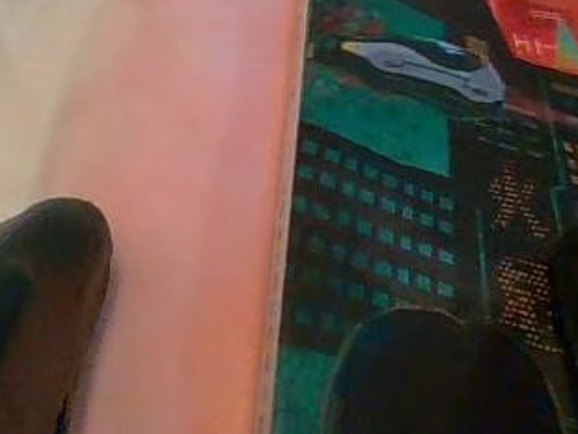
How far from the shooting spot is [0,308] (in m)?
0.07

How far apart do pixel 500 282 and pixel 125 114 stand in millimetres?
67

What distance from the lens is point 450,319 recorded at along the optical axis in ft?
0.32

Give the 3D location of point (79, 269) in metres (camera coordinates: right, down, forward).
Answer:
(-0.024, 0.006, 0.088)

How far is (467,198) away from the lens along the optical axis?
0.355ft

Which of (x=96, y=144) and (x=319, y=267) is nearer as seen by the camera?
(x=319, y=267)

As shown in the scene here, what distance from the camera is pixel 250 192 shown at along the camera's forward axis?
0.382 ft

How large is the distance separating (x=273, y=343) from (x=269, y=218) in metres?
0.02

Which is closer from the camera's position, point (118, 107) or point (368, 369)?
point (368, 369)

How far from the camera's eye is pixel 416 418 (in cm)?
8.9

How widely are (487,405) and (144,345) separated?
44 mm

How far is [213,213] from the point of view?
115 millimetres

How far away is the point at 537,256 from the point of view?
0.346ft

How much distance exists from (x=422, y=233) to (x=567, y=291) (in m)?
0.02

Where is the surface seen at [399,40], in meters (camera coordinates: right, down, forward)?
(0.018, -0.029, 0.121)

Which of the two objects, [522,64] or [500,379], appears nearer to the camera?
[500,379]

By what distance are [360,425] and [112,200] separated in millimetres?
55

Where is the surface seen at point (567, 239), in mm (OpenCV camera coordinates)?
(36, 3, 99)

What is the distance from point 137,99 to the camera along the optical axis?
0.420 feet

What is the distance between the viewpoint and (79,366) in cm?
9.3

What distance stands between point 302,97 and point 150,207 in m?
0.03
